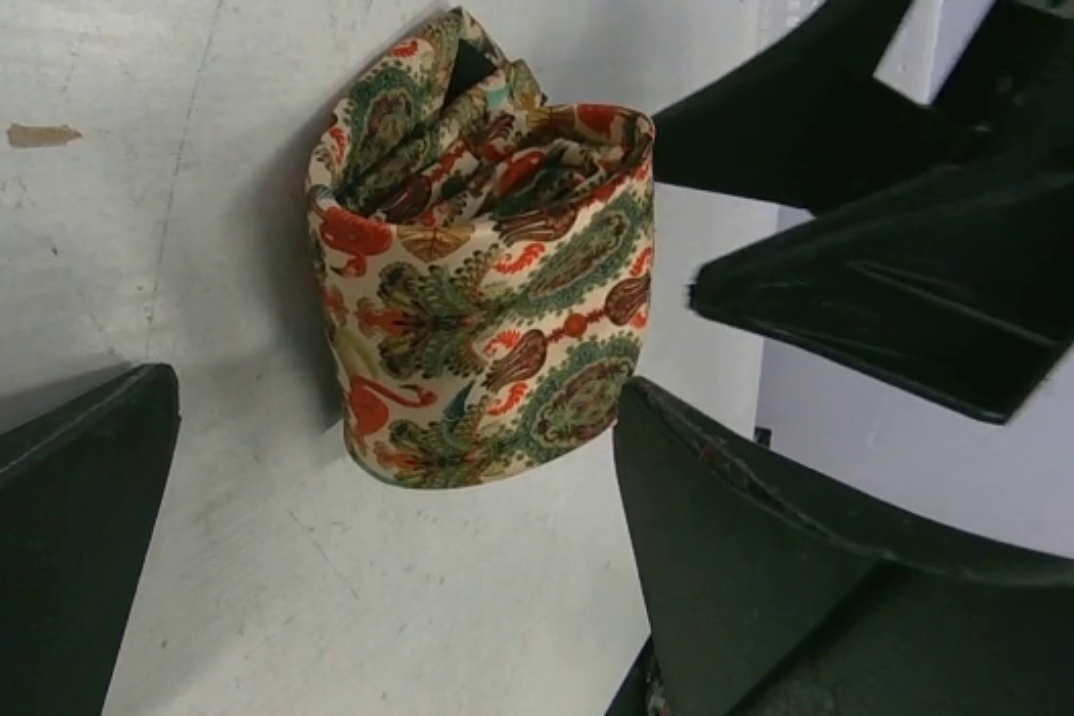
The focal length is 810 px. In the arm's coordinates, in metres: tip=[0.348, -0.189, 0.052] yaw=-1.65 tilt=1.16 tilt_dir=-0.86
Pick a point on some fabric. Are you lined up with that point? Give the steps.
Fabric: at (471, 297)
Spot straight below the gripper: (239, 360)
Gap right in the picture: about 0.020 m
Gap up in the picture: about 0.015 m
Picture right, in the arm's axes = (cos(yaw), sin(yaw)) = (cos(-1.65), sin(-1.65)) = (-0.079, -0.997)
Picture up, in the arm's axes = (-sin(yaw), cos(yaw)) = (0.997, -0.079)
Move = gap right * picture right + gap up * picture up = 0.020 * (-0.079, -0.997) + 0.015 * (0.997, -0.079) = (0.013, -0.021) m
Target = tip + move = (0.348, -0.189) + (0.013, -0.021) = (0.361, -0.210) m
Length of the move = sqrt(0.013^2 + (-0.021)^2) = 0.025 m
Lined up (within 0.02 m)? 0.025 >= 0.02, so no
